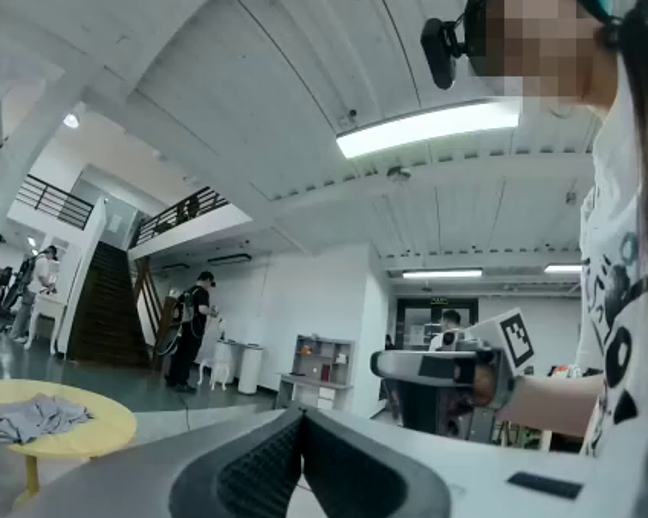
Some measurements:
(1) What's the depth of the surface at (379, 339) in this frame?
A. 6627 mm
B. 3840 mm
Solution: B.
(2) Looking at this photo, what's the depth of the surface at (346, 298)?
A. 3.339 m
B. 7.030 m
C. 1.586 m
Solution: A.
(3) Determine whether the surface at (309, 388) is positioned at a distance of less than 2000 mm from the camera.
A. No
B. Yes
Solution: A.
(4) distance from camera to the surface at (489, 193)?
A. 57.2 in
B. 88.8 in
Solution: B.
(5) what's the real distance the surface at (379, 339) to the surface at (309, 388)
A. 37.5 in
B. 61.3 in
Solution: B.
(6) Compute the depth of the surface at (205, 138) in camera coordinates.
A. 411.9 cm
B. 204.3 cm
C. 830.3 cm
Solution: B.
